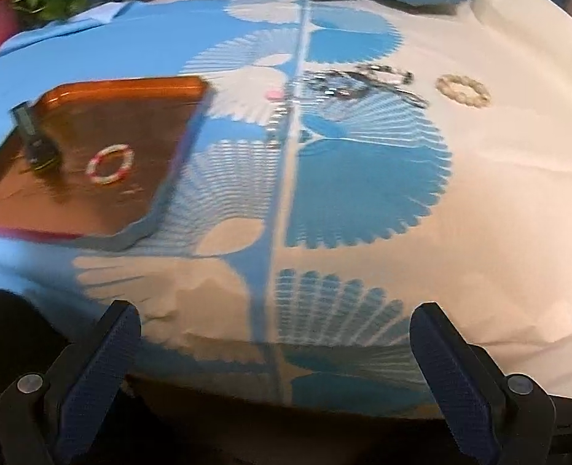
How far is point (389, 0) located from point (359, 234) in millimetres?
607

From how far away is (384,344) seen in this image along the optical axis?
0.253 metres

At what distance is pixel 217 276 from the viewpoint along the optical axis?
256mm

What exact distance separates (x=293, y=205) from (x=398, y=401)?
0.717 ft

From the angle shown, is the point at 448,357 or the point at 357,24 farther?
the point at 357,24

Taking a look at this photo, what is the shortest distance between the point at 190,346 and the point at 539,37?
653mm

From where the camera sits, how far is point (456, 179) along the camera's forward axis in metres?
0.311

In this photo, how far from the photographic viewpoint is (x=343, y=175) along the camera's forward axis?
316 mm

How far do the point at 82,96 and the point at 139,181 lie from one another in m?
0.222

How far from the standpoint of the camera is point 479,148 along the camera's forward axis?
33.9 centimetres

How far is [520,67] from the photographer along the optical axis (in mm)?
464

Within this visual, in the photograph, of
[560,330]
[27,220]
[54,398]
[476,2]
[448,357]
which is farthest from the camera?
[476,2]

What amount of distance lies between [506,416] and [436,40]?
1.935 ft

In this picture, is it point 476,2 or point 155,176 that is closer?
point 155,176

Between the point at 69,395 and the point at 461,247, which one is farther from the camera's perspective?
the point at 461,247

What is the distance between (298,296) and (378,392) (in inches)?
6.12

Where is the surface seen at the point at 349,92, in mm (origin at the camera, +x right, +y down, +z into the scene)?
(73, -156, 401)

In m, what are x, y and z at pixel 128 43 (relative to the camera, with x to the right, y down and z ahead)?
(-0.262, -0.308, 0.531)

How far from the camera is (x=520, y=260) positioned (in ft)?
0.835

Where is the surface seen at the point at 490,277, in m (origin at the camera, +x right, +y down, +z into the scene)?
(0.149, 0.036, 0.247)

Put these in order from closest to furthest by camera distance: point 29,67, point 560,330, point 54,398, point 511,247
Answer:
point 54,398, point 560,330, point 511,247, point 29,67

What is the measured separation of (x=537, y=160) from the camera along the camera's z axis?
32.7 centimetres

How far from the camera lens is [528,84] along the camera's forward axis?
43.1cm
